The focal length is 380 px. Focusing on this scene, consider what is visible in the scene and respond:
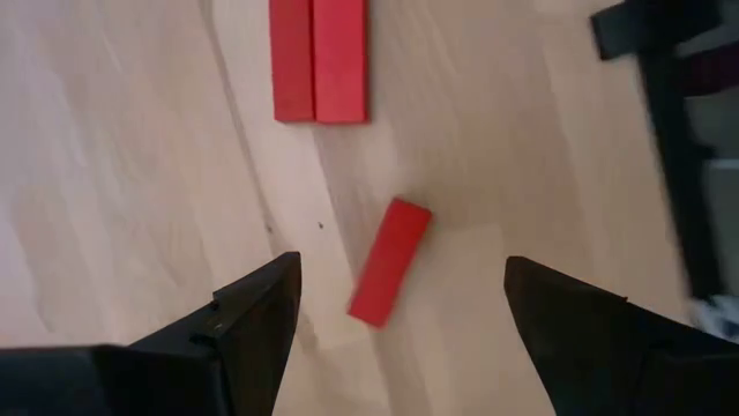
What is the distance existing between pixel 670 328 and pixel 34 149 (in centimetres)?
35.6

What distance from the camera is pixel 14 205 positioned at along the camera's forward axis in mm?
267

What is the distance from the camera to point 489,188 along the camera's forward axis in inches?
9.01

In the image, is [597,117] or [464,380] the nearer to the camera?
[597,117]

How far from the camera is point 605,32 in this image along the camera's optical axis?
0.682ft

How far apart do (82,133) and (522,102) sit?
11.45 inches

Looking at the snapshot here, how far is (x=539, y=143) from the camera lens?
0.730ft

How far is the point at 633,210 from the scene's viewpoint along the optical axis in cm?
22.1

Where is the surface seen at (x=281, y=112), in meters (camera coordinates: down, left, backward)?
(-0.060, 0.055, -0.225)

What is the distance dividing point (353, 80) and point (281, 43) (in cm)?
4.9

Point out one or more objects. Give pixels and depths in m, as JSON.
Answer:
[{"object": "lone red block", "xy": [390, 261], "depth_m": 0.223}]

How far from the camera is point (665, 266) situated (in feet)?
0.730

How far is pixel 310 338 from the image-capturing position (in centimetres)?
25.2

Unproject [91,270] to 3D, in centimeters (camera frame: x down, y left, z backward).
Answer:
(4.3, 20.1, -26.6)

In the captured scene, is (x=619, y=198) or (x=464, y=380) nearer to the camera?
(x=619, y=198)

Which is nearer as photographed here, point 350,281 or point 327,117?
point 327,117

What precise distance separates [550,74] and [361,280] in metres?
0.165

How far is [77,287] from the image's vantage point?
26.8 centimetres
